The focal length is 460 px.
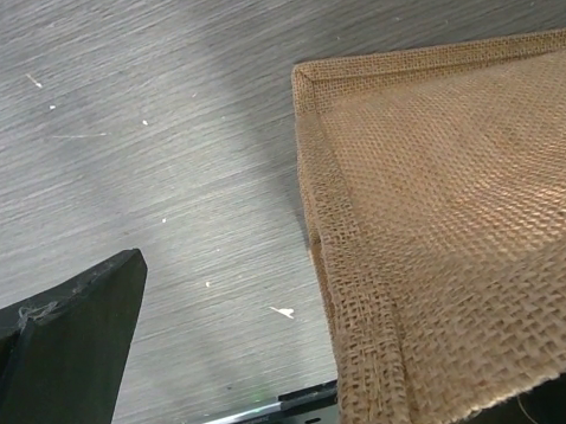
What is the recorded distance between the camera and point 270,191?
1.049ft

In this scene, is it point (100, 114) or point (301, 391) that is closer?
point (100, 114)

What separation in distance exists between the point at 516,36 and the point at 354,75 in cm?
9.9

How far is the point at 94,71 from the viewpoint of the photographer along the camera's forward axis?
0.269 metres

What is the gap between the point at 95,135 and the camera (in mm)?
290

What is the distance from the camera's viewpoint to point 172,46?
0.868 ft

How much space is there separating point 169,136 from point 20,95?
0.090 metres

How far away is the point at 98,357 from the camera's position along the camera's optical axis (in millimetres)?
111

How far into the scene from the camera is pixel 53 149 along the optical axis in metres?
0.294

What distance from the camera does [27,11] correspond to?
0.818 feet

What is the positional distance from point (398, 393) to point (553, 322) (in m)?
0.035

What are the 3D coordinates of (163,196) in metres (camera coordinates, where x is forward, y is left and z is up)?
(0.317, 0.082, 0.011)

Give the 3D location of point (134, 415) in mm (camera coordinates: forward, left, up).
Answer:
(443, 143, -195)

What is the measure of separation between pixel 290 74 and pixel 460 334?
0.686ft

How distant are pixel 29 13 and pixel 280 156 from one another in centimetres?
16.5

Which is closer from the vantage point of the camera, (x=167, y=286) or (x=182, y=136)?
(x=182, y=136)

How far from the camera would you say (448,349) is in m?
0.101

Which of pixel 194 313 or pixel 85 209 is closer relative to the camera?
pixel 85 209

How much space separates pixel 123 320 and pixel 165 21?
19.0 cm

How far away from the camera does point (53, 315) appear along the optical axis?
0.298 feet

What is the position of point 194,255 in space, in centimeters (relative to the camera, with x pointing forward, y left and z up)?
(34.5, 6.6, -3.2)

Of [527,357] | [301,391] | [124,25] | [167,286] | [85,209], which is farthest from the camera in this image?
[301,391]

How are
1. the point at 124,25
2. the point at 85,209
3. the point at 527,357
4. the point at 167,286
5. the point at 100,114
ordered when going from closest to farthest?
the point at 527,357, the point at 124,25, the point at 100,114, the point at 85,209, the point at 167,286
